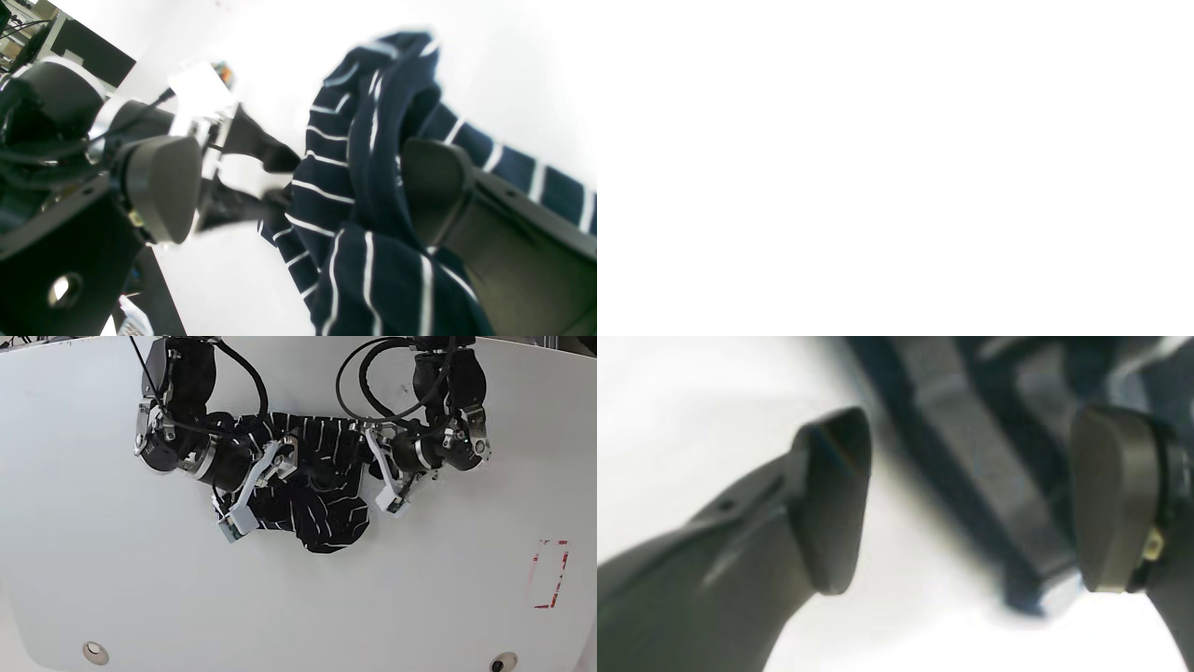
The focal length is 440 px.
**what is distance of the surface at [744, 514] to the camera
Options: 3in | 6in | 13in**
3in

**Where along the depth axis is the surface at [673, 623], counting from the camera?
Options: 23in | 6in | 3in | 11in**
3in

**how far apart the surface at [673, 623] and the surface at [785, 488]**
1in

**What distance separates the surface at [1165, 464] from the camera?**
3in

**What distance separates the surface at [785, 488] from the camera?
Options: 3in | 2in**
3in

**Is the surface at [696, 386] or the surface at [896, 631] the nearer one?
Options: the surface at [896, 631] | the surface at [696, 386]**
the surface at [696, 386]

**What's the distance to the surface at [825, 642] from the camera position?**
5in

